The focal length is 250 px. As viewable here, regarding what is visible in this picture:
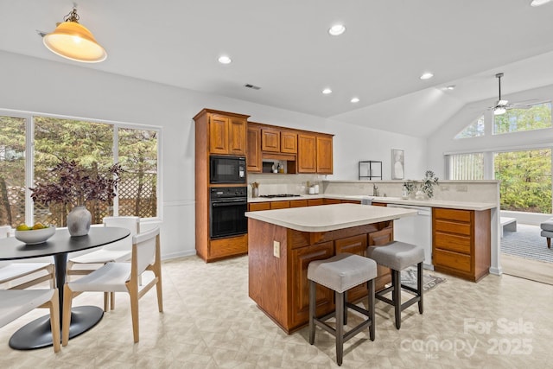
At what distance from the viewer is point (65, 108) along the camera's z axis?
3.17m

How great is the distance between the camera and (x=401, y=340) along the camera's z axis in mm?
1883

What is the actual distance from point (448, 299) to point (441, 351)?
0.95 meters

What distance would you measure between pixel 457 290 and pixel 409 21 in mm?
2846

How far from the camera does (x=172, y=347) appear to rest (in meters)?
1.83

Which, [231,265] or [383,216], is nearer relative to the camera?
[383,216]

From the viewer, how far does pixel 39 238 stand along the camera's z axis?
189 centimetres

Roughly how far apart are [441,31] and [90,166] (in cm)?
454

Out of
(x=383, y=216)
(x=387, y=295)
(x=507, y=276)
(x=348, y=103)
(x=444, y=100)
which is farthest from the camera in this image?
(x=444, y=100)

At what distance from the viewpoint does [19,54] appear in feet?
9.53

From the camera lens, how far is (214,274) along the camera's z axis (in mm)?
3266

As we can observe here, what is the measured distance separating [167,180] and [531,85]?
8880 millimetres

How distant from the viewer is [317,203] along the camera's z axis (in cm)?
518

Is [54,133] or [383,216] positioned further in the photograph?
[54,133]

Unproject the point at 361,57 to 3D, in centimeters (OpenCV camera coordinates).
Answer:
(106, -158, 309)

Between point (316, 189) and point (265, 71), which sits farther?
point (316, 189)

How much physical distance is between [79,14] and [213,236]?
286 cm

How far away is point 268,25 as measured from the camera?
7.99ft

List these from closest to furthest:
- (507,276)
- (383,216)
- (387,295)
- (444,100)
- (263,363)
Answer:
1. (263,363)
2. (383,216)
3. (387,295)
4. (507,276)
5. (444,100)

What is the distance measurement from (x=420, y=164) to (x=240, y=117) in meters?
7.51

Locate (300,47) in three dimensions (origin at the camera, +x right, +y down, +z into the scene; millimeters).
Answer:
(274, -1574, 2857)

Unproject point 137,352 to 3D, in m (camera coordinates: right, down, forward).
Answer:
(-1.00, 1.21, 1.79)

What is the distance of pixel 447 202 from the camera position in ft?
11.2
